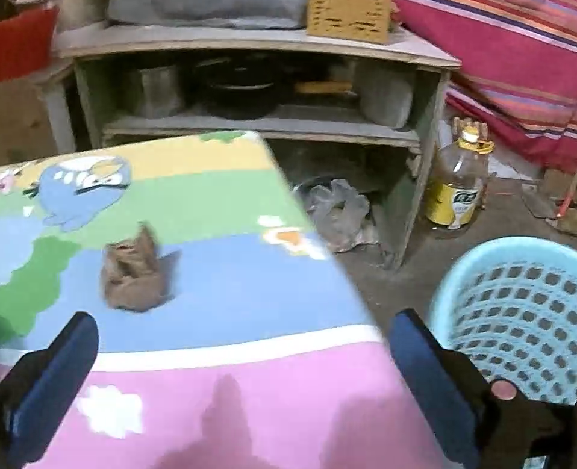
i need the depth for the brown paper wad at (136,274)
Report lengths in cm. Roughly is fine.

Roughly 22 cm.

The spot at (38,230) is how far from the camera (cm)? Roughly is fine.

Roughly 28 cm.

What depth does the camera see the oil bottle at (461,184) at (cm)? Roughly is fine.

Roughly 99 cm.

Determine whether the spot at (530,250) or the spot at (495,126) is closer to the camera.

The spot at (530,250).

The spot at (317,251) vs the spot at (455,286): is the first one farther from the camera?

Yes.

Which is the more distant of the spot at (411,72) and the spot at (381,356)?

The spot at (411,72).

